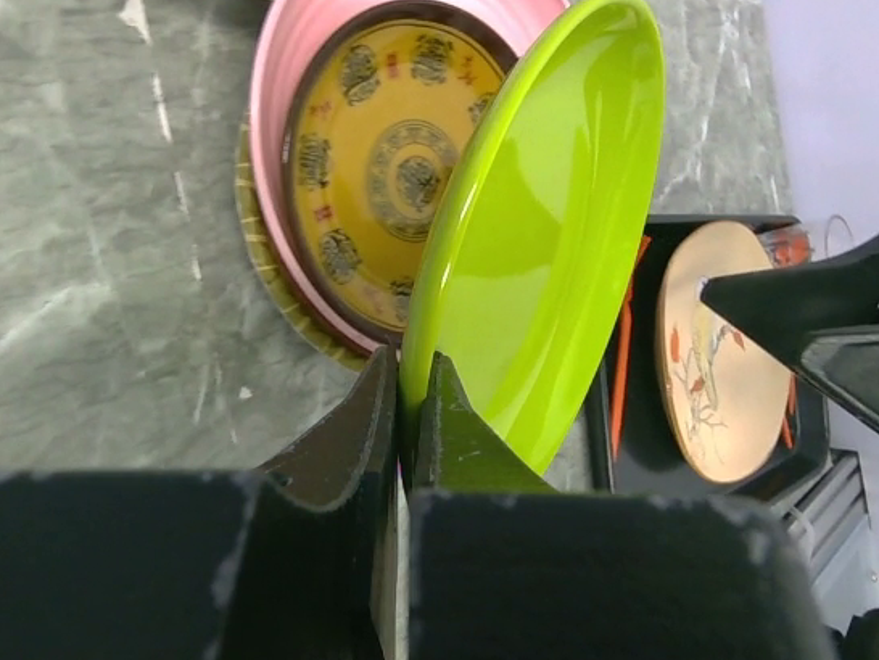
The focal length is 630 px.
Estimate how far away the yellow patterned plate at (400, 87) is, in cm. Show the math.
Physical span ≈ 13.4 cm
Edges: (317, 291), (435, 5)
Span in the image = √((435 − 317)² + (291 − 5)²) = 309 px
Depth = focal length × physical span / span in the image = 630 × 13.4 / 309 = 27.3 cm
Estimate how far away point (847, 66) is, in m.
0.619
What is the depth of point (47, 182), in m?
0.229
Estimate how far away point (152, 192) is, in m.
0.252
